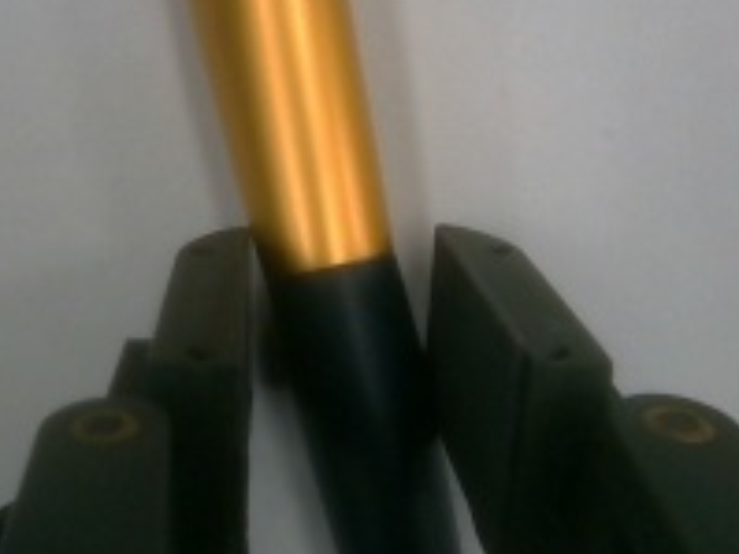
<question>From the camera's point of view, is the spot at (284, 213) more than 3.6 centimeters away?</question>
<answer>yes</answer>
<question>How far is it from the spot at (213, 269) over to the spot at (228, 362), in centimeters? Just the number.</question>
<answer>1.8</answer>
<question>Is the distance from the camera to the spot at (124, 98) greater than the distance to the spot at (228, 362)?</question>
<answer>yes</answer>
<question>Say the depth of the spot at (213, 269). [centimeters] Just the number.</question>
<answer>8.5</answer>
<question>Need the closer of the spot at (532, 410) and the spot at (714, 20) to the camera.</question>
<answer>spot at (532, 410)</answer>
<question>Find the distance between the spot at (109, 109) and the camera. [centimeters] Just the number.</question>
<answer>11.2</answer>
